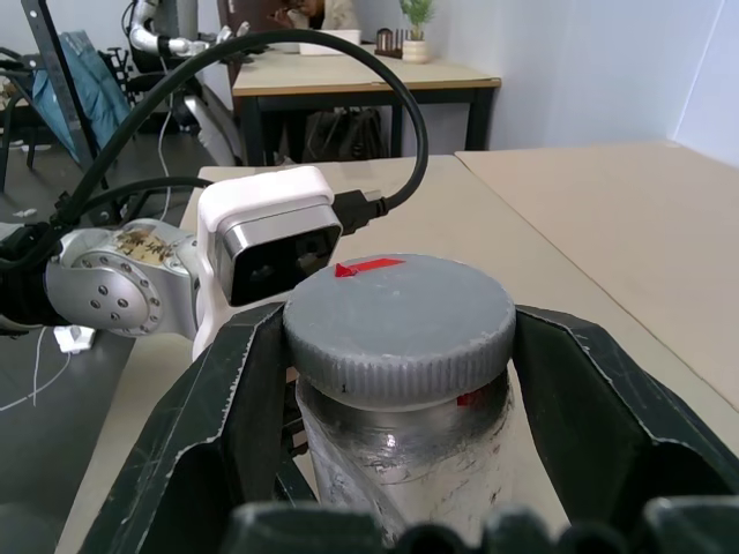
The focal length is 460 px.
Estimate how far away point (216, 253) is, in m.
0.15
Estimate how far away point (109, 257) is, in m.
0.23
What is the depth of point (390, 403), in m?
0.08
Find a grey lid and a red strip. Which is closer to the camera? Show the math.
Grey lid: pixel (407, 335), depth ≈ 8.6 cm
Red strip: pixel (383, 262), depth ≈ 12.1 cm
Comparison: 8.6 < 12.1
Closer to the camera: grey lid
